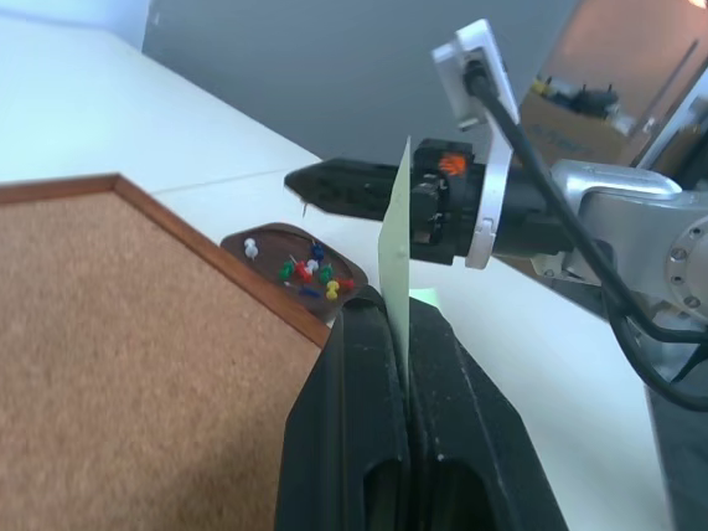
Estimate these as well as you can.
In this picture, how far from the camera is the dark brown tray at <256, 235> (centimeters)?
35.4 centimeters
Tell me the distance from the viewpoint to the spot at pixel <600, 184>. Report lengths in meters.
0.249 meters
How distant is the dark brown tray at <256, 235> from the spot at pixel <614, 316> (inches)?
9.3 inches
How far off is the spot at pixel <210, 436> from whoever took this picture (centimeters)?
18.8 centimeters
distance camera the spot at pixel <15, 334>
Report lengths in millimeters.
192 millimeters
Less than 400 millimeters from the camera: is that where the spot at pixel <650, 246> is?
yes
